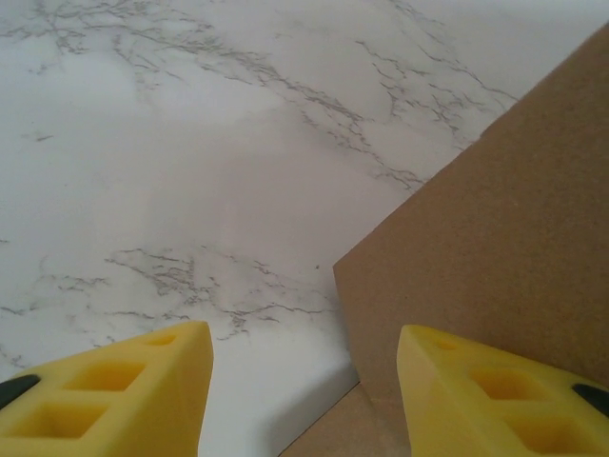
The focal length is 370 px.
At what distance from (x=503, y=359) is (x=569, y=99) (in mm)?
51

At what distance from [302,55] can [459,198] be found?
0.155m

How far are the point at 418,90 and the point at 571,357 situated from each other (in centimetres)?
18.9

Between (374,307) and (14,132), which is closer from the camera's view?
(374,307)

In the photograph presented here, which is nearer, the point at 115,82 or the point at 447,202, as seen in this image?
the point at 447,202

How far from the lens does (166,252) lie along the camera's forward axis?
0.560 ft

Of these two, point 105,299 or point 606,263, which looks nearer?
point 606,263

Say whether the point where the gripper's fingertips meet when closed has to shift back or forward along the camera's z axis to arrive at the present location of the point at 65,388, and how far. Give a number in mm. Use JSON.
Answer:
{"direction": "back", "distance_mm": 33}

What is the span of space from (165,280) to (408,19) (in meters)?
0.218

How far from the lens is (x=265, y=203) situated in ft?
0.613

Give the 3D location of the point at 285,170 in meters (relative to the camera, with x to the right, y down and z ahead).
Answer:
(-0.009, -0.029, 0.194)

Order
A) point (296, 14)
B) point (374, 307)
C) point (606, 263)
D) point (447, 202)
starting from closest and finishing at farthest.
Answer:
1. point (606, 263)
2. point (447, 202)
3. point (374, 307)
4. point (296, 14)

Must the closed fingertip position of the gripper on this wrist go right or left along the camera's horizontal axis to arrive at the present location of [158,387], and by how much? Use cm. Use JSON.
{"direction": "left", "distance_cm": 2.6}

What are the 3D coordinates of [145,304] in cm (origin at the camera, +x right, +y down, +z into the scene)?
(-7.0, 3.4, 16.3)

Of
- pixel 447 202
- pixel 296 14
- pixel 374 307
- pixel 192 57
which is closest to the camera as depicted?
pixel 447 202

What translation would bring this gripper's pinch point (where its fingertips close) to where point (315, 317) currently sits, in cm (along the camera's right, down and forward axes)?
(0.5, 1.3, 8.2)

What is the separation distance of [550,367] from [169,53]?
0.693 ft

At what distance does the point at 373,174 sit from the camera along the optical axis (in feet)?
0.670

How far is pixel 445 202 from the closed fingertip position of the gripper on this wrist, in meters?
0.053

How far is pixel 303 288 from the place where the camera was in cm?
17.9

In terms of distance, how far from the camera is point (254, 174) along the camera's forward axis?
0.622ft

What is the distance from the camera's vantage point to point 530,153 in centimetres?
7.7

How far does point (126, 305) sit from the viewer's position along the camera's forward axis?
0.529 ft

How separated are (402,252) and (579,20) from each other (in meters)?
0.281

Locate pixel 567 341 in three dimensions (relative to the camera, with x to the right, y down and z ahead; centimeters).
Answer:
(5.2, 2.3, 7.3)

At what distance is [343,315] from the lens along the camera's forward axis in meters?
0.179

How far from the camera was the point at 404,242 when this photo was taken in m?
0.122
